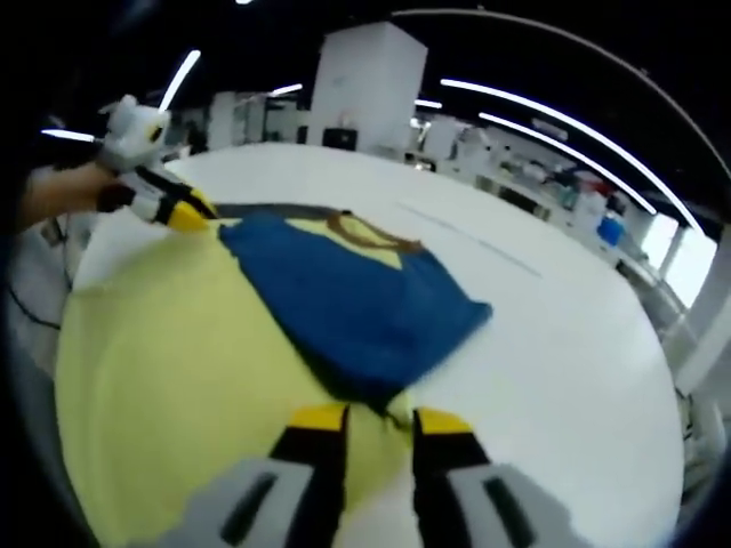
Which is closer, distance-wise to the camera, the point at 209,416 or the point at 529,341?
the point at 209,416

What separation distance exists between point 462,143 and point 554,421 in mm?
2546

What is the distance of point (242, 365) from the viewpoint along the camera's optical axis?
0.131 m

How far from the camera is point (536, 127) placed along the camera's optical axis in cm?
392.0

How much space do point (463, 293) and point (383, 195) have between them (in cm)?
33.2

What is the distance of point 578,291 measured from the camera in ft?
1.041

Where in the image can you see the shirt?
[171,365]

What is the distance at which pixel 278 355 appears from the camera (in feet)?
0.474

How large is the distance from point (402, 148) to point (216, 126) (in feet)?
14.949

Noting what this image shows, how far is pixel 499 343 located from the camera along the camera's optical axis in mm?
188

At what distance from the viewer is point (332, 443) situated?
73mm

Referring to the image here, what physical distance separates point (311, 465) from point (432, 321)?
5.84 inches

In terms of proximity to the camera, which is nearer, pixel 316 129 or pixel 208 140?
pixel 316 129

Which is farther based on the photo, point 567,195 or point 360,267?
point 567,195

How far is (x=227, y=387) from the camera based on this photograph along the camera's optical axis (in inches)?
4.61

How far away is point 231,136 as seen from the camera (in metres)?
3.832

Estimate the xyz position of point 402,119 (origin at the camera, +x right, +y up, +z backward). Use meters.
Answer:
(0.359, 2.349, -2.542)

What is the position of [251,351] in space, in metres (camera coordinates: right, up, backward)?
(-0.082, -0.037, -0.142)
